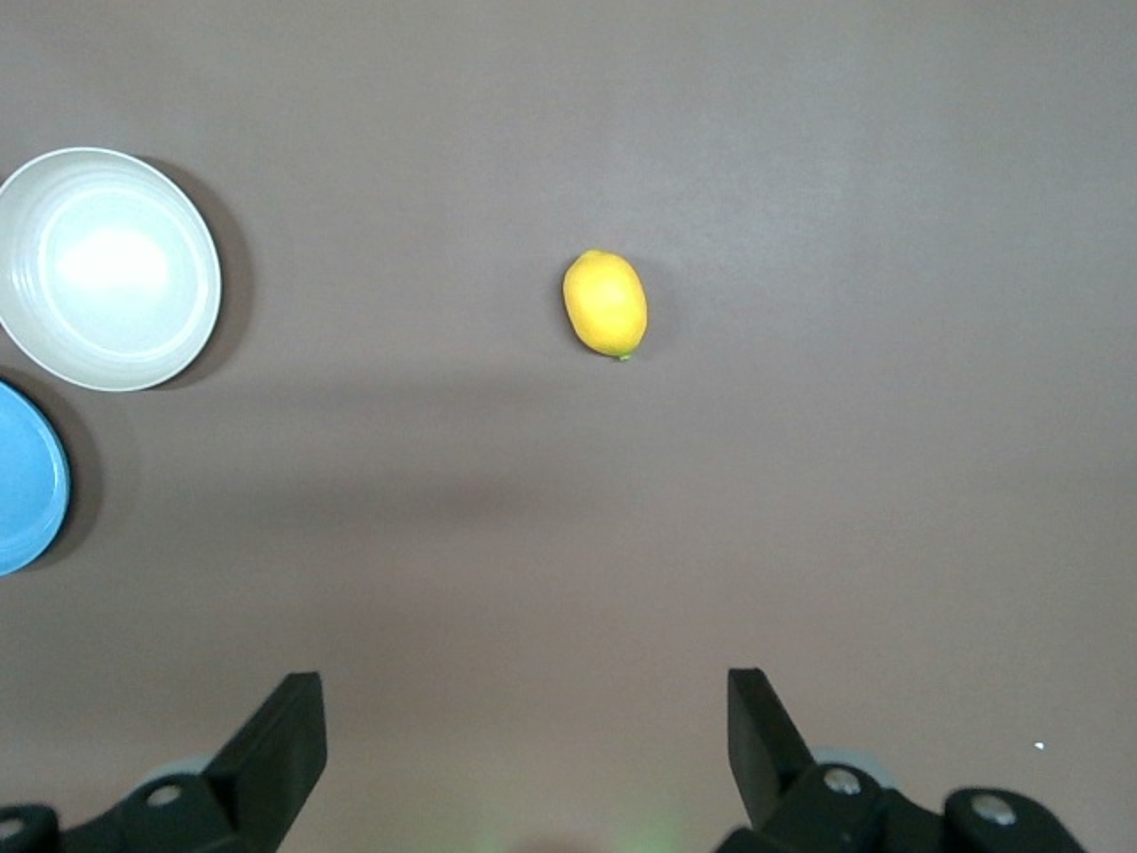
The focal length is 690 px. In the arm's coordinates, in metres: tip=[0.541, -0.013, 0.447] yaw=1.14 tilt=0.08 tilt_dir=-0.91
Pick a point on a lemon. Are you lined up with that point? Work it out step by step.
Lemon: at (606, 301)
Going straight down, the gripper lands at: (574, 402)
Error right in the picture ≈ 0.027 m
Error up in the picture ≈ 0.086 m
Picture right, in the arm's axes = (cos(yaw), sin(yaw)) = (cos(1.14), sin(1.14)) = (0.418, 0.909)
Picture up, in the arm's axes = (-sin(yaw), cos(yaw)) = (-0.909, 0.418)
Move = error right × picture right + error up × picture up = 0.027 × (0.418, 0.909) + 0.086 × (-0.909, 0.418) = (-0.067, 0.060) m
New position = tip + move = (0.541, -0.013) + (-0.067, 0.060) = (0.474, 0.047) m
Distance to move = √((-0.067)² + 0.060²) = 0.090 m
Lined up (within 0.02 m)? 0.090 ≥ 0.02, so no
